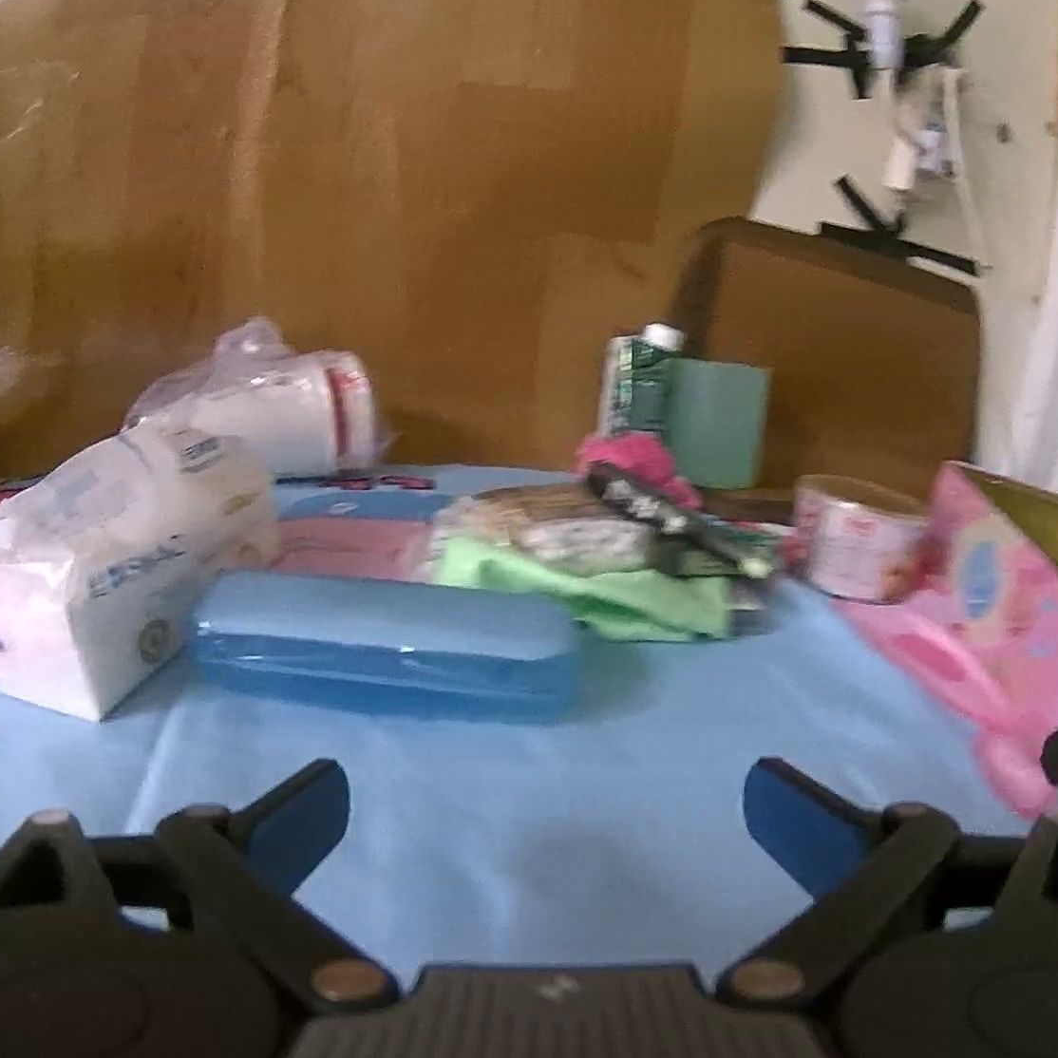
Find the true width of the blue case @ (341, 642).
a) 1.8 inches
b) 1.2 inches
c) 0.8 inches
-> a) 1.8 inches
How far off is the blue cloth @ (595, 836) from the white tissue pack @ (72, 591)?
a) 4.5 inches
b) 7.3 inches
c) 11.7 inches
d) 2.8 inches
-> b) 7.3 inches
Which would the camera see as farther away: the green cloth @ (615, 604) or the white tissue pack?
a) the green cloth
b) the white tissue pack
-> a) the green cloth
